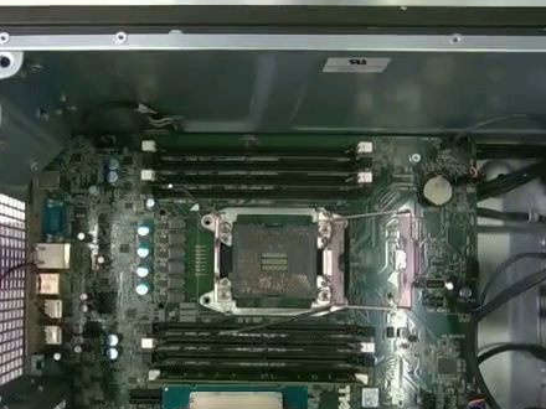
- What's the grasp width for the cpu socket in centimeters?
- I'd estimate 8.9 centimetres.
